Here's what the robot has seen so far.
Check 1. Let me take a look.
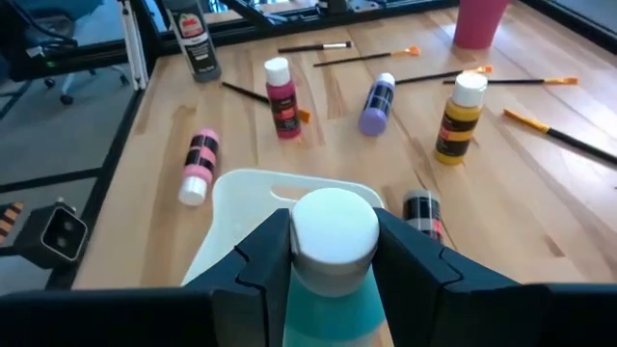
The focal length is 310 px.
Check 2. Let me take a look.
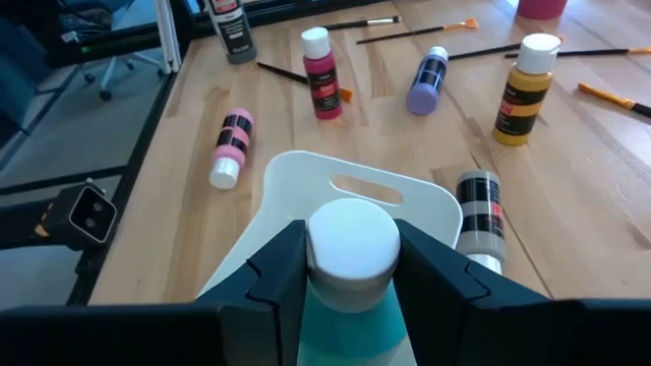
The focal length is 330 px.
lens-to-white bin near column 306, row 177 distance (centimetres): 25.8
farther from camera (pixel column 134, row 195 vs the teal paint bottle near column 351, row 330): pixel column 134, row 195
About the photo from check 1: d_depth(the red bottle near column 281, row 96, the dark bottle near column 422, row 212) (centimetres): 8.8
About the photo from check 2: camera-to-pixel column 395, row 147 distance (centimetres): 34.6
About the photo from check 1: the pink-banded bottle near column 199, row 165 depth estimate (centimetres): 34.9
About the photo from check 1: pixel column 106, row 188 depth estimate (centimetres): 38.3
